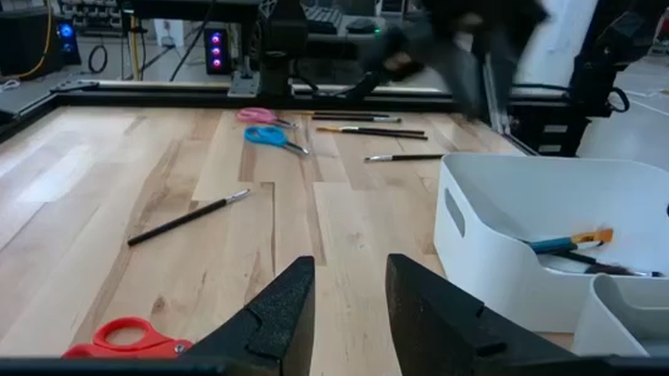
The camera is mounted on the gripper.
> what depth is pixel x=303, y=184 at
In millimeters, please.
461
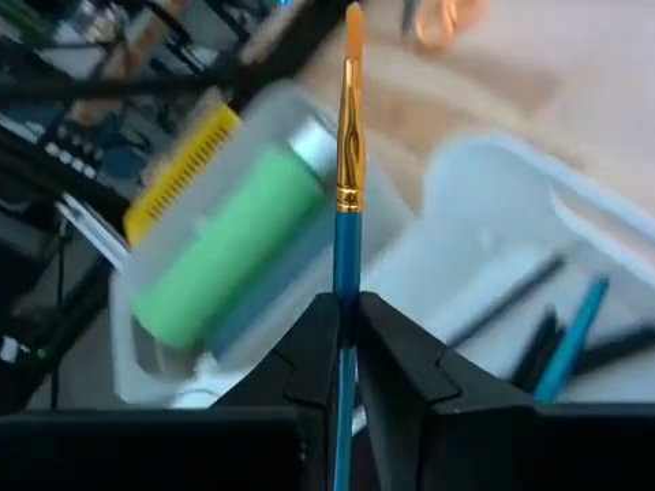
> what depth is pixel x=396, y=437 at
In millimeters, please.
78
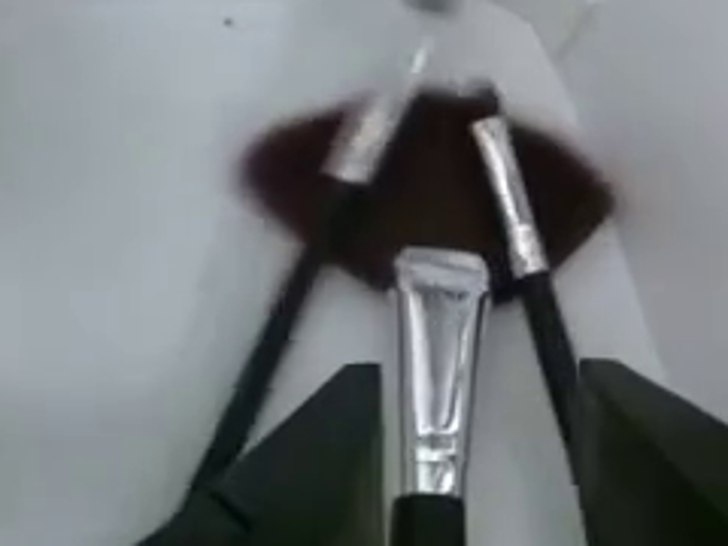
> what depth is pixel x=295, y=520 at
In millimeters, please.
71
